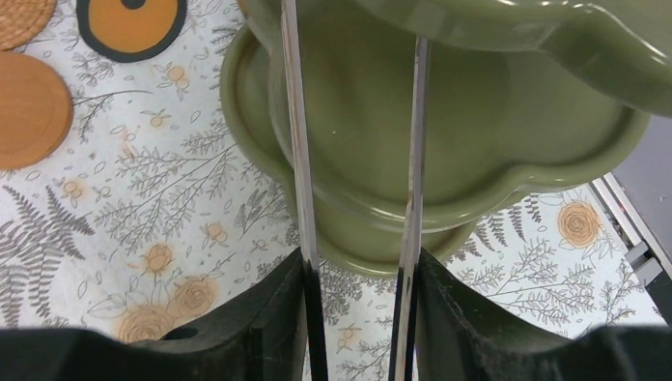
**Question:** How far apart are point (52, 182) and point (382, 267) in real space, point to point, in centimeters? A rough figure will do.
**Answer:** Around 25cm, point to point.

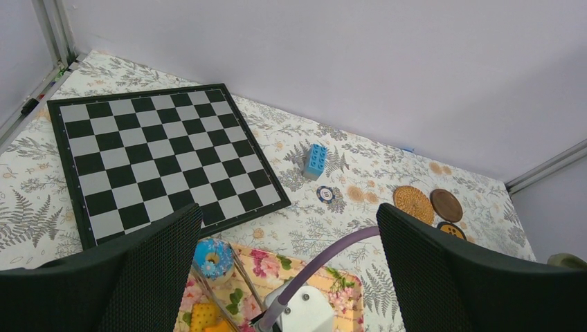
**Question:** How far apart are point (172, 142) and point (230, 63) in real space, point to point, in centimeters? A rough figure will do.
**Answer:** Around 21cm, point to point.

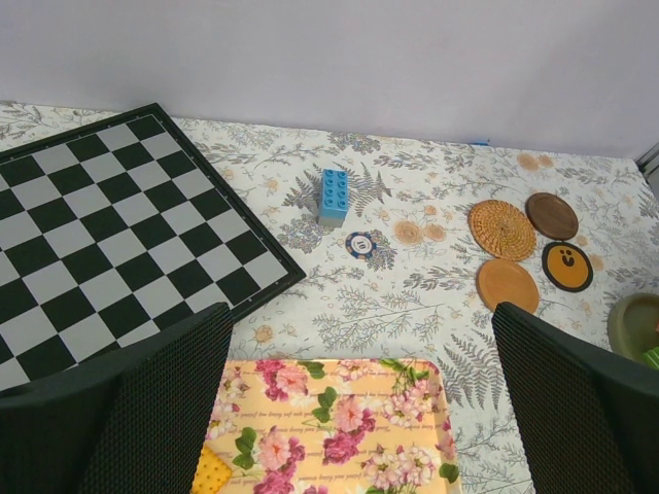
**Question:** How far apart are point (148, 419) and point (474, 153) in real space, point to point, in centimeters? A rough figure will do.
**Answer:** Around 70cm, point to point.

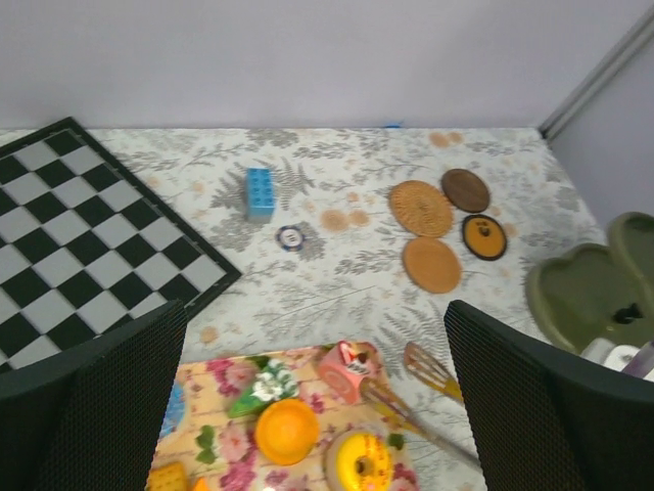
**Question:** How far apart are point (265, 81) and point (105, 366) in real space, point to point, in centimeters? A rough figure will do.
**Answer:** Around 58cm, point to point.

